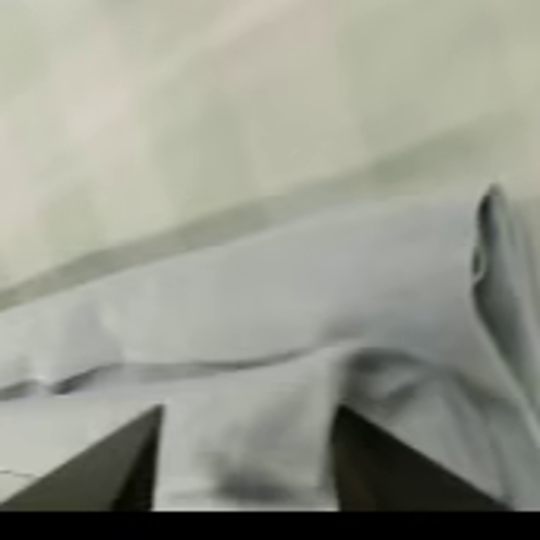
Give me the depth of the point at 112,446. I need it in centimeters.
16.0 centimetres

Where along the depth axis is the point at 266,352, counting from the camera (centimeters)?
22.2 centimetres

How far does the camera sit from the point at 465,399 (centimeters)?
18.8 centimetres

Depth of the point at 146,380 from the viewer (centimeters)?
26.4 centimetres

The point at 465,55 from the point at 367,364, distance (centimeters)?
8.4 centimetres

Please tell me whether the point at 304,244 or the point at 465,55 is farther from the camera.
The point at 304,244

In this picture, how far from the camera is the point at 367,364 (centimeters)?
20.1 centimetres

